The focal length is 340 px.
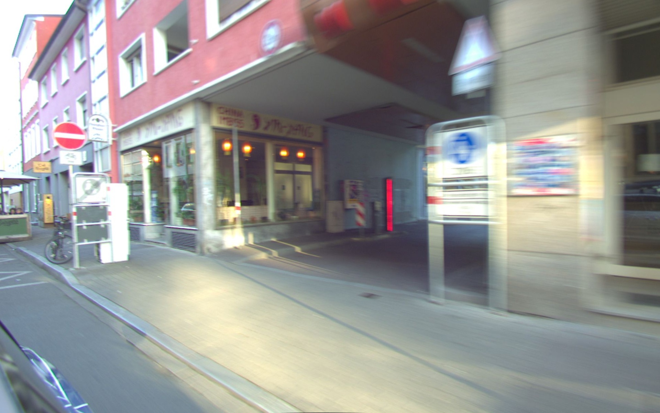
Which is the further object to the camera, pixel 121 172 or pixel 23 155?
pixel 23 155

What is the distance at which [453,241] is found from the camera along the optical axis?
33.4ft

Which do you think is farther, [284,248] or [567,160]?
[284,248]

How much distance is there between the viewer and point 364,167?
1370 centimetres

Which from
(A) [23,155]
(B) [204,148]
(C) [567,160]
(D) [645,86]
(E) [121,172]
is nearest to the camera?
(C) [567,160]

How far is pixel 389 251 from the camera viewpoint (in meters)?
8.77

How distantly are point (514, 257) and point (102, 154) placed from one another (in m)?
15.1

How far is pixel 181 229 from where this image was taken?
9486 mm

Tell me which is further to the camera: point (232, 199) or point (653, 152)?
point (232, 199)

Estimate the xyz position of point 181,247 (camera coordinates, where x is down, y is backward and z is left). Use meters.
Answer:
(1.13, -9.39, 3.93)

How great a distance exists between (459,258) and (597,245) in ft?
13.4

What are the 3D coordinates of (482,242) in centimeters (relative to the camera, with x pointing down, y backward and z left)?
(103, -978, -450)

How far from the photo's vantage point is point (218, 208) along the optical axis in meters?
9.20

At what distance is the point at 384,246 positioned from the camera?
9.75 m

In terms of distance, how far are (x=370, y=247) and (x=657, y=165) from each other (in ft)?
20.5

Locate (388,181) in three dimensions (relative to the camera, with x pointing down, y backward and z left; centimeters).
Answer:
(-83, -1222, -226)

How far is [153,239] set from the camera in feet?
37.3

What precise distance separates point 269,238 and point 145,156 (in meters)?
5.22

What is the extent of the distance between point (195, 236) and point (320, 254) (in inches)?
132

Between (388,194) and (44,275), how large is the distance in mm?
11881

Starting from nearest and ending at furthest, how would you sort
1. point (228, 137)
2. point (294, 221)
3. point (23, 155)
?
point (228, 137) < point (294, 221) < point (23, 155)

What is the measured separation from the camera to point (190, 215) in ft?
33.6

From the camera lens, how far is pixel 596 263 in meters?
3.35
